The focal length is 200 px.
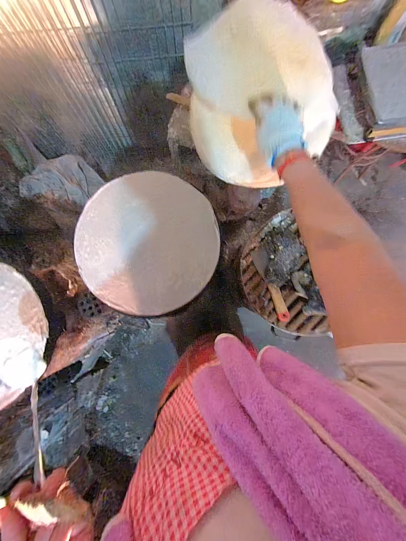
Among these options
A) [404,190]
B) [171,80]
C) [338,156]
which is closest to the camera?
[171,80]

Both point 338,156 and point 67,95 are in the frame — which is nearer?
point 67,95

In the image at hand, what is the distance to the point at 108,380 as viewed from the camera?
52.03 inches

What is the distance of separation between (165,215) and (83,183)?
40.01 inches

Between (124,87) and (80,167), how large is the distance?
0.49m

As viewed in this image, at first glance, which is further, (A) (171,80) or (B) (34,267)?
(B) (34,267)

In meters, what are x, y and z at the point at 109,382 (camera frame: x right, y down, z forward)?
(-0.617, 0.739, 1.325)

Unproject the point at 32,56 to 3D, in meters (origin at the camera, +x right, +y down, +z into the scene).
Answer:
(-0.764, -0.960, 0.901)

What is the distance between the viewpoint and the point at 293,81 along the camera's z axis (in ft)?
1.50

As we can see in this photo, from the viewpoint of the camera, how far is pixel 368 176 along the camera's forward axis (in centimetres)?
149.8

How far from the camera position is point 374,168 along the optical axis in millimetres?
1469

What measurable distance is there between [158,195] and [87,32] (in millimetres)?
914

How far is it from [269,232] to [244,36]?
0.47 m

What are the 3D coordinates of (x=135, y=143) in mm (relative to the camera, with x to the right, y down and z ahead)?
(-454, -851, 1342)

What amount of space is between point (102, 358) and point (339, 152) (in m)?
2.02

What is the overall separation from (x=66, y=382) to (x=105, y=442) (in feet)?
2.13

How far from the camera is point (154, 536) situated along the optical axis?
0.584 ft

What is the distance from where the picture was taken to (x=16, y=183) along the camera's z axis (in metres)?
1.20

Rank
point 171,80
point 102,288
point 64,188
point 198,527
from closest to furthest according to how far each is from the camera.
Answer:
point 198,527, point 102,288, point 171,80, point 64,188

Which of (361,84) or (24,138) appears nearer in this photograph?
(361,84)

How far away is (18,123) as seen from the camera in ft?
3.84

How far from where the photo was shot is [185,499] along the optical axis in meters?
0.18

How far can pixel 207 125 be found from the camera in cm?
52.3
